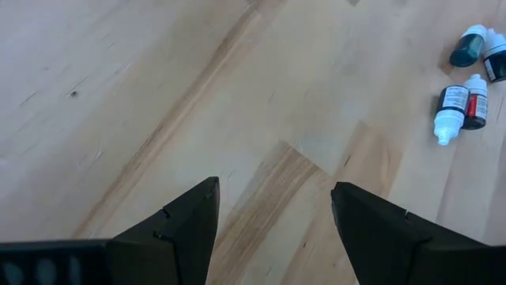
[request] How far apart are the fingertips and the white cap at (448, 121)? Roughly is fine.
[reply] ~157 mm
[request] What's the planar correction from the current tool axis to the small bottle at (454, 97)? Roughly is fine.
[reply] 139 mm right, 24 mm up
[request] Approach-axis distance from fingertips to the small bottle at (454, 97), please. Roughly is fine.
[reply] ~95 mm
